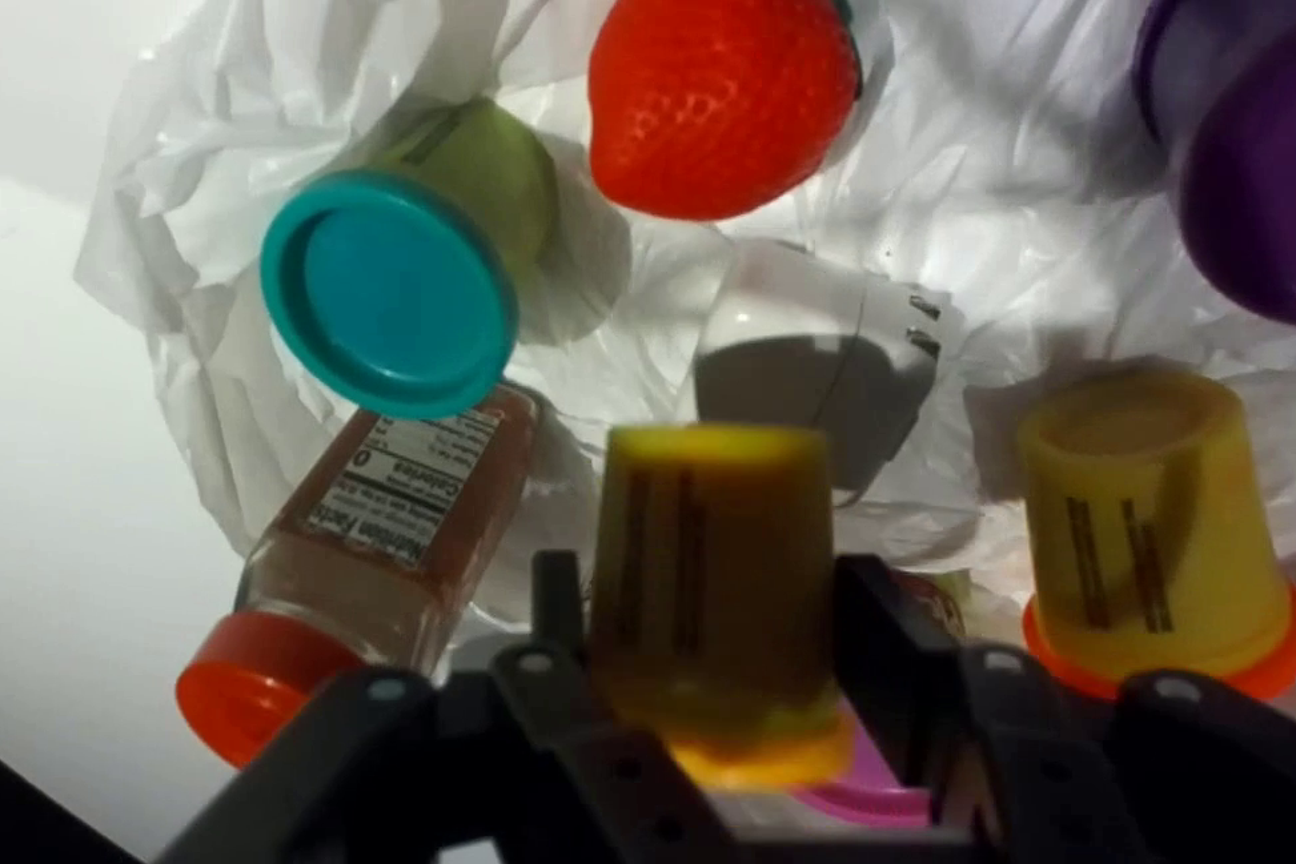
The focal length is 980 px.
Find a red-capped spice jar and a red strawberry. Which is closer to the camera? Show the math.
Red-capped spice jar: pixel (381, 542), depth ≈ 21.0 cm
Red strawberry: pixel (721, 101), depth ≈ 15.5 cm
Compare the depths: 15.5 < 21.0
Closer: red strawberry
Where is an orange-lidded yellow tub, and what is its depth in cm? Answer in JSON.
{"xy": [1155, 527], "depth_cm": 17.9}
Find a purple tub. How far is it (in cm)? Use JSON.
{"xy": [1295, 168], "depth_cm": 12.0}
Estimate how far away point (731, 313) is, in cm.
19.4
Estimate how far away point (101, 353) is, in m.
0.310
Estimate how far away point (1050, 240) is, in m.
0.188
